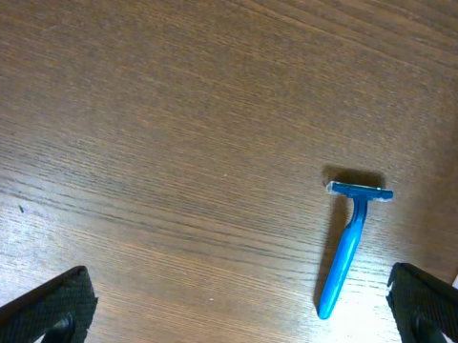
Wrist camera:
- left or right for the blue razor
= right
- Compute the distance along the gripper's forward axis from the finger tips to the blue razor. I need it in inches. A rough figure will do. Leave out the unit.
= 4
